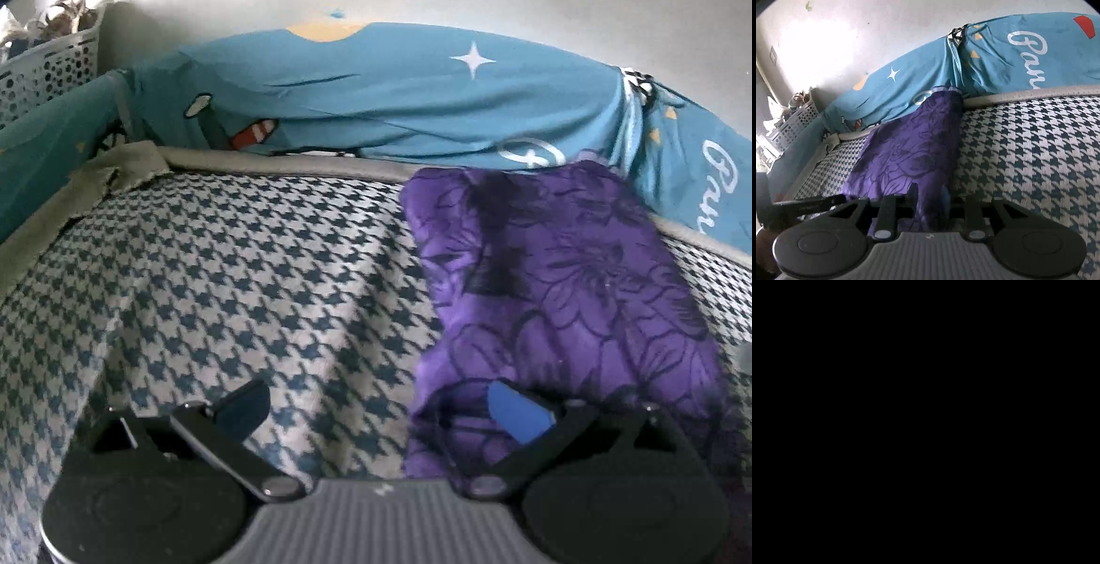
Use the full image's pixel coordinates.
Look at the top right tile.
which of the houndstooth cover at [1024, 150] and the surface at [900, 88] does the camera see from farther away the surface at [900, 88]
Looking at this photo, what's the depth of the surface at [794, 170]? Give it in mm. 518 mm
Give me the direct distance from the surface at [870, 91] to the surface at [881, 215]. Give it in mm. 501 mm
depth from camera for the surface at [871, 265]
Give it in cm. 4 cm
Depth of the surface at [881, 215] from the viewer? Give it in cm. 7 cm
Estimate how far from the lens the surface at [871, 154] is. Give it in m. 0.31 m
